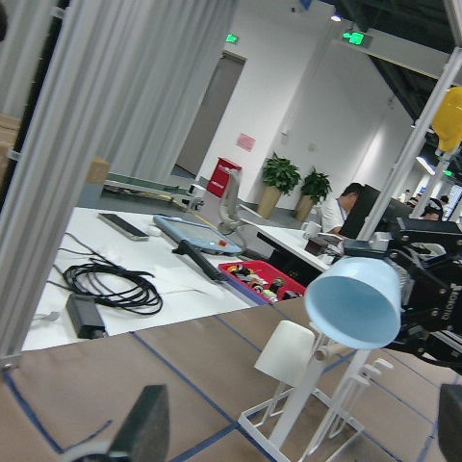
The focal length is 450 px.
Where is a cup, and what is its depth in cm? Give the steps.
Pixel: (353, 298)
Opposite edges: (305, 303), (399, 303)
Apparent size = 399 - 305 = 94 px
Actual size: about 8.9 cm
Distance = focal length * actual size / apparent size = 450 * 8.9 / 94 = 42.6 cm
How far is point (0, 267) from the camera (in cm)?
46.3
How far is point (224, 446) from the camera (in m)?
0.605
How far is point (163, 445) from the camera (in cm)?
13.9
